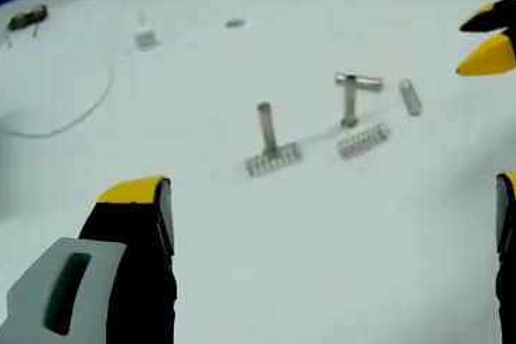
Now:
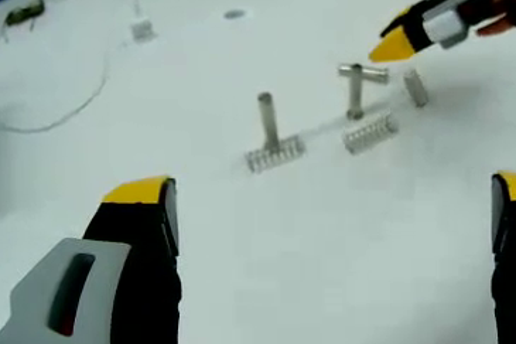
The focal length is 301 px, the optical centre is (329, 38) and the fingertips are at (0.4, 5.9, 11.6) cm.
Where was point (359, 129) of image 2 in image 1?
[353, 136]
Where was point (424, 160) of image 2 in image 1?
[418, 166]
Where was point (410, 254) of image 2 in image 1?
[402, 254]
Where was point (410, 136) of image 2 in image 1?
[403, 143]
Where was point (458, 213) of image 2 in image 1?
[453, 217]
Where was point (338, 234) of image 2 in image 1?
[333, 235]
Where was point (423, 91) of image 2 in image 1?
[416, 99]
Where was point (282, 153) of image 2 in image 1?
[280, 158]
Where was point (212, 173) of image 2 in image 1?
[212, 177]
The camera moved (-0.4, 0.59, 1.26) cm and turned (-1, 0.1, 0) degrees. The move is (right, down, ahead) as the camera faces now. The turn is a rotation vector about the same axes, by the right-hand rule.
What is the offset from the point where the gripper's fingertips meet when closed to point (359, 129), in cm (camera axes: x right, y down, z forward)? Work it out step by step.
Match in image 1: (353, 136)
Lens distortion: small
Corrected for the turn = (353, 136) rotated by (1, -0.1, 0) degrees = (352, 130)
Disparity in x = 352 − 359 = -7 px, too small to triangulate
Depth ≈ 26.5 cm
Right of the camera ≈ 2.8 cm
Down from the camera ≈ 8.3 cm
From the fingertips = (right, down, depth) − fingertips = (2.8, 8.3, 26.5) − (0.4, 5.9, 11.6) = (2.4, 2.4, 14.9) cm
Between the fingers? no
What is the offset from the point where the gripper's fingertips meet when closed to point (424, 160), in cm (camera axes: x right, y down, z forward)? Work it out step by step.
Match in image 1: (418, 166)
Lens distortion: too large to triangulate
Depth ≈ 23.6 cm
Right of the camera ≈ 8.3 cm
Down from the camera ≈ 10.6 cm
From the fingertips = (right, down, depth) − fingertips = (8.3, 10.6, 23.6) − (0.4, 5.9, 11.6) = (7.9, 4.7, 12.0) cm
Between the fingers? no
